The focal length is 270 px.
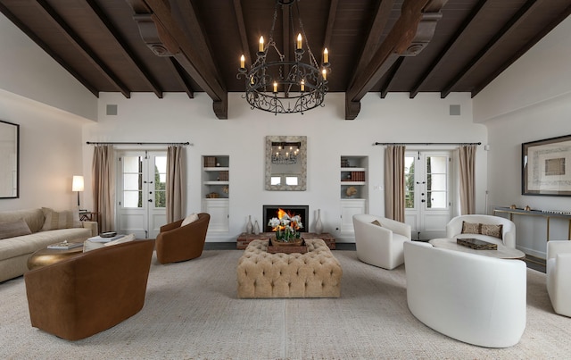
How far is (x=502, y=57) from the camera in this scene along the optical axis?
5230 mm

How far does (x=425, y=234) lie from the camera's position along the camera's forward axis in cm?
659

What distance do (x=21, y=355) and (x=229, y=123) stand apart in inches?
202

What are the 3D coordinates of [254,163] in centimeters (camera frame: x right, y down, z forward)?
(-74, -38, 640)

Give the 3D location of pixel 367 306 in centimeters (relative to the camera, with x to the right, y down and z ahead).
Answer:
(91, 141, 298)

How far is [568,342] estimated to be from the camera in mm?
2340

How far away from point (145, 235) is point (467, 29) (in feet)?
25.8

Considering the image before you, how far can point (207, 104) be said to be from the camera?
644 cm

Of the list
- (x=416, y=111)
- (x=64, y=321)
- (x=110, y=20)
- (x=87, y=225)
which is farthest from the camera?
(x=416, y=111)

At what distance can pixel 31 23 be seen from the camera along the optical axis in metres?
4.57

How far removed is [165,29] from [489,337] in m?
4.59

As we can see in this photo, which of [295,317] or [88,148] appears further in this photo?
[88,148]

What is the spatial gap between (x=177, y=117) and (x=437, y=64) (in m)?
5.76

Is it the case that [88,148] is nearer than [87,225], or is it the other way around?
[87,225]

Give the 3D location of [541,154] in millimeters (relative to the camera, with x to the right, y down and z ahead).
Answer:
(4780, -467, 5000)

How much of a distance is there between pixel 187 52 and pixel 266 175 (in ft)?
10.5

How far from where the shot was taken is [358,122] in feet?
21.1

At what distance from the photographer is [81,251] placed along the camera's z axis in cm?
357

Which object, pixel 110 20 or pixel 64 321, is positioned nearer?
pixel 64 321

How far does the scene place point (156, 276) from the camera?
3.93 meters

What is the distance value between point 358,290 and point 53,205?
250 inches

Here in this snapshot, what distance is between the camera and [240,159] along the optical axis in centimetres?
641

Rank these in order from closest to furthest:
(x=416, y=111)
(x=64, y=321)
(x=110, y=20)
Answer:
(x=64, y=321), (x=110, y=20), (x=416, y=111)
